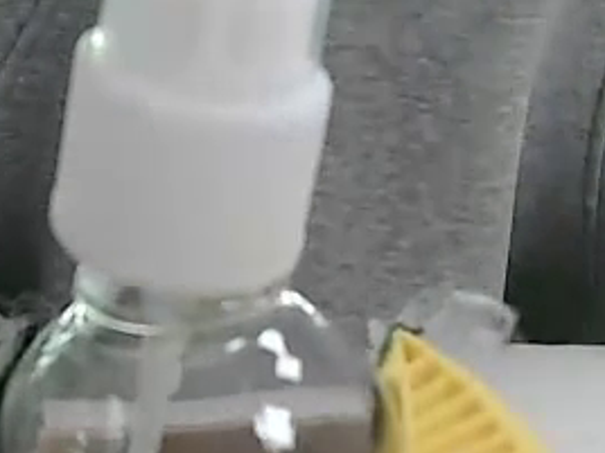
(1) If I'm looking through this camera, how far away is the capped bottle @ (186, 413)?
Solution: 91mm
(2) I need the actual distance from the spot at (211, 300) to the capped bottle @ (186, 413), not the on-screen one.
Solution: 10mm
(3) How far do you reckon the spot at (563, 363) is from the spot at (332, 48)?
Solution: 145mm
(4) Camera distance of the spot at (278, 190)?
Solution: 88mm
(5) distance the spot at (249, 210) and the spot at (30, 418)
Solution: 30mm
(6) The spot at (249, 210) or the spot at (332, 48), which one's closer?
Solution: the spot at (249, 210)
